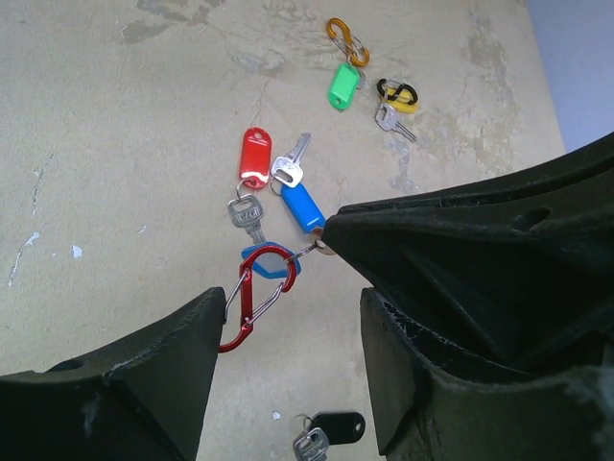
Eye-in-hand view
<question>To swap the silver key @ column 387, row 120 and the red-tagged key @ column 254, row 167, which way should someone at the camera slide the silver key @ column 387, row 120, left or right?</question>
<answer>left</answer>
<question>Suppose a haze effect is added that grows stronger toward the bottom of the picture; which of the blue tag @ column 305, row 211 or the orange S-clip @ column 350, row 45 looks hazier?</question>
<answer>the blue tag</answer>
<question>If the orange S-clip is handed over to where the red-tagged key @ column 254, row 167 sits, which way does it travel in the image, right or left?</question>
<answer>left</answer>
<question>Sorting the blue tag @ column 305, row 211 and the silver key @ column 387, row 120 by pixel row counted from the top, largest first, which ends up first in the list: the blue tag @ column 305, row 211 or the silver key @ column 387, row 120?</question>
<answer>the blue tag</answer>
